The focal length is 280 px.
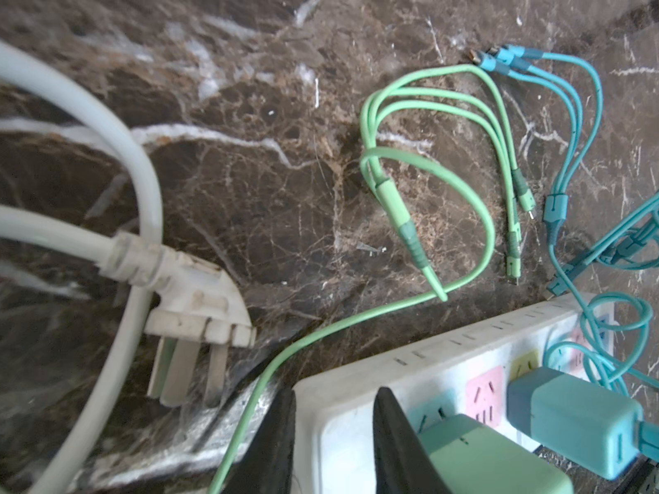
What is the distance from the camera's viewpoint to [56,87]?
81 mm

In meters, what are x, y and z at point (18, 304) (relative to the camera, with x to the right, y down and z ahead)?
(-0.092, 0.016, 0.083)

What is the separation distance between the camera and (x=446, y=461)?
104 millimetres

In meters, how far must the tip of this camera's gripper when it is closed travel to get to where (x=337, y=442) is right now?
0.02

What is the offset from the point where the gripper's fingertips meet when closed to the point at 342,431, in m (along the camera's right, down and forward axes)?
(0.003, 0.013, 0.006)

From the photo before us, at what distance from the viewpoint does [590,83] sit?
0.28 metres

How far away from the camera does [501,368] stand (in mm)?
157

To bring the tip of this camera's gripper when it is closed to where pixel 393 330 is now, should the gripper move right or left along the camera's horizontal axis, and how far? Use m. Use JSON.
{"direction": "right", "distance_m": 0.034}

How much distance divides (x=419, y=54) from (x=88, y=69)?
15.6 cm

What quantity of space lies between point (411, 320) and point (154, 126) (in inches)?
5.91

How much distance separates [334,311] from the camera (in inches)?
5.37

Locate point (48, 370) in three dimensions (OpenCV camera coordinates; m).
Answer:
(-0.087, 0.036, 0.087)

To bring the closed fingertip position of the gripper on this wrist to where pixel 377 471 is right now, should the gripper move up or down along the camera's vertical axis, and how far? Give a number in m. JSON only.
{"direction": "down", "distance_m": 0.019}

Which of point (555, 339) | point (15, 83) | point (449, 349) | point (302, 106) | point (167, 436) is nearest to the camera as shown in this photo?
point (15, 83)

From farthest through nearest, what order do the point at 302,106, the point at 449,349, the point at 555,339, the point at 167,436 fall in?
the point at 555,339 → the point at 449,349 → the point at 302,106 → the point at 167,436

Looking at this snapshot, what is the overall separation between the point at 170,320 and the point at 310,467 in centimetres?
6.9

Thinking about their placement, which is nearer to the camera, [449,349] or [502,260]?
[449,349]

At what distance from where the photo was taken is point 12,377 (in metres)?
0.08

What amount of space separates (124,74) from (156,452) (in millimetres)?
124

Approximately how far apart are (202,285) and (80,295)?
4.1 cm

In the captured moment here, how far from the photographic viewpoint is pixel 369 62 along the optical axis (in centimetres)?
14.2

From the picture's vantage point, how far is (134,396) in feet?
0.32

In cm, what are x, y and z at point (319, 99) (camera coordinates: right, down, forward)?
(-0.5, -6.4, 12.9)

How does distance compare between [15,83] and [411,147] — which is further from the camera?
[411,147]

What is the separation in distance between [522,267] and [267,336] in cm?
21.2

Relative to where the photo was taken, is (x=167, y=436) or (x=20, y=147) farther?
(x=167, y=436)

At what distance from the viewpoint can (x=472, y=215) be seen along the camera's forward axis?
0.617 feet
